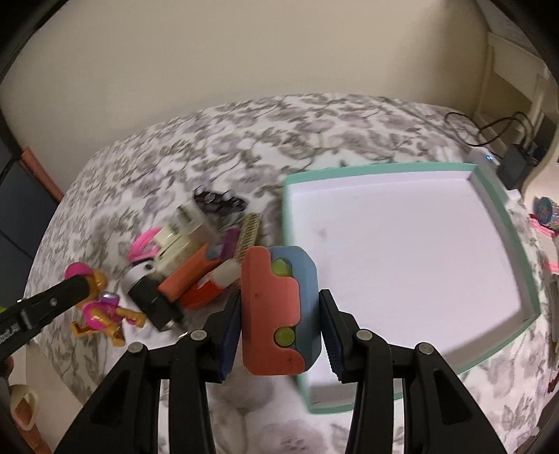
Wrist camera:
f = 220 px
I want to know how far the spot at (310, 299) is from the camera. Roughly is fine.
Approx. 11 centimeters.

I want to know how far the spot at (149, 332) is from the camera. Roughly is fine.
Approx. 20 centimeters.

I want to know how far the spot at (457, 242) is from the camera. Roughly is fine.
Approx. 18 centimeters.

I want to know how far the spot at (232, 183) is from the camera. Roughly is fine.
Approx. 29 centimeters.

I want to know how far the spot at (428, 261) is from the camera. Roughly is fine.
Approx. 18 centimeters.

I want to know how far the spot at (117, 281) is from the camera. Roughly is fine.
Approx. 24 centimeters.

